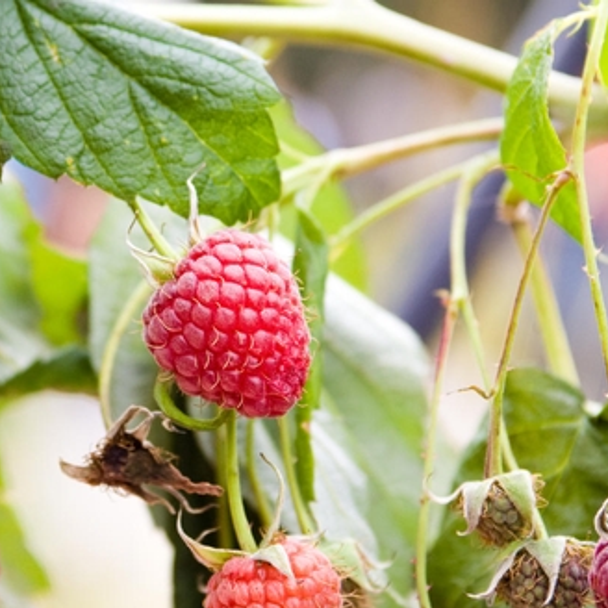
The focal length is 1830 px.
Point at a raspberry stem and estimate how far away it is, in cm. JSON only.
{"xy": [512, 327], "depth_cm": 21.6}
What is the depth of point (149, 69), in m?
0.235
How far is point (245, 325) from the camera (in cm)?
21.5
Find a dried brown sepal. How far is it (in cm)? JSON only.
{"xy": [138, 466], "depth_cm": 23.2}
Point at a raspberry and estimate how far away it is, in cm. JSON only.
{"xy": [232, 327], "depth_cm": 21.4}
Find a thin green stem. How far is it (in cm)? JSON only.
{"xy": [429, 471], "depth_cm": 23.0}
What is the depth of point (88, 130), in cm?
23.3
